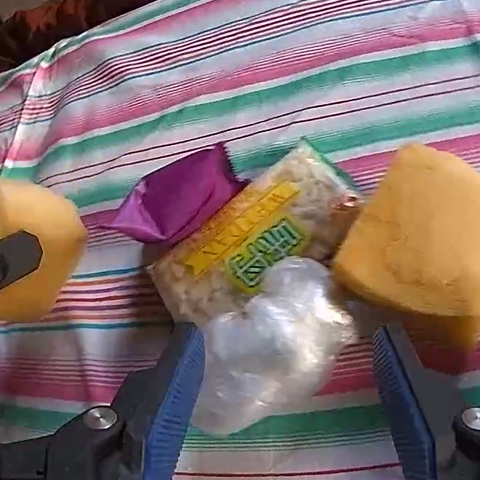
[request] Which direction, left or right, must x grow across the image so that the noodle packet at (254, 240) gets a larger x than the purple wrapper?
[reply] right
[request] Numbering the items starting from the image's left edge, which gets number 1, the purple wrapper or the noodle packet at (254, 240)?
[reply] the purple wrapper
